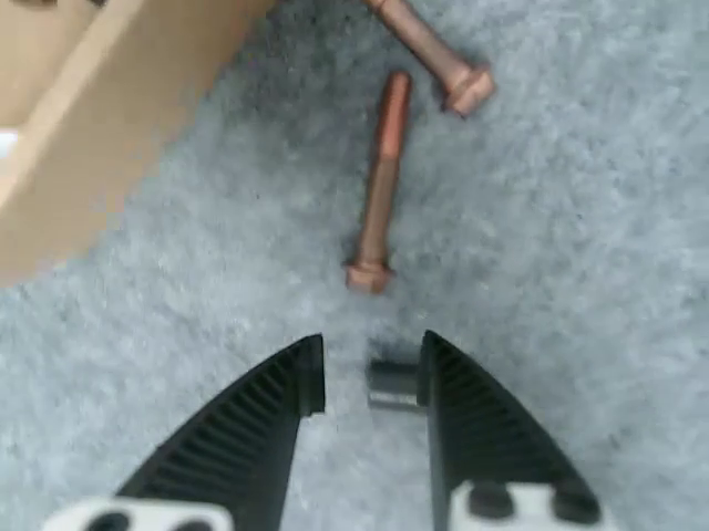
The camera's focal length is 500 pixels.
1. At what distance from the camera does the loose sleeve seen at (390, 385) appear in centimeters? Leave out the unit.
18.5
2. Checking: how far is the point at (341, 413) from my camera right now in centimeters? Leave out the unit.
20.6
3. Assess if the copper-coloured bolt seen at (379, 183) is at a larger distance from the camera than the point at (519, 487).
yes
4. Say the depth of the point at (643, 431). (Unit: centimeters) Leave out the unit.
19.7
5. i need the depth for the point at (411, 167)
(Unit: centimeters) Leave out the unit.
18.1
